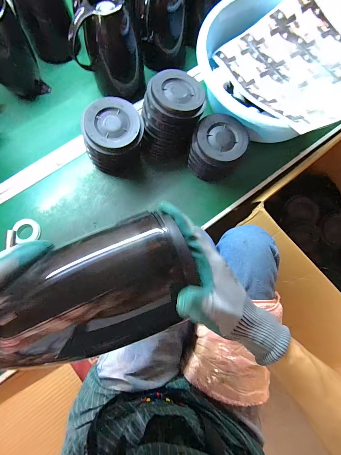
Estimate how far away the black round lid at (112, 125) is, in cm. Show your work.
Opposite edges: (81, 125), (143, 125)
True size ≈ 12.7 cm
Apparent size = 143 − 81 = 62 px
Focal length ≈ 240 px
Depth = focal length × true size ÷ apparent size = 240 × 12.7 ÷ 62 = 49.2 cm
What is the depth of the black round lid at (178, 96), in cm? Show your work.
Opposite edges: (144, 96), (206, 96)
True size ≈ 12.5 cm
Apparent size = 206 − 144 = 62 px
Depth = focal length × true size ÷ apparent size = 240 × 12.5 ÷ 62 = 48.4 cm
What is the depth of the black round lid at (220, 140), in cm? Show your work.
Opposite edges: (192, 139), (249, 139)
True size ≈ 12.0 cm
Apparent size = 249 − 192 = 57 px
Depth = focal length × true size ÷ apparent size = 240 × 12.0 ÷ 57 = 50.5 cm
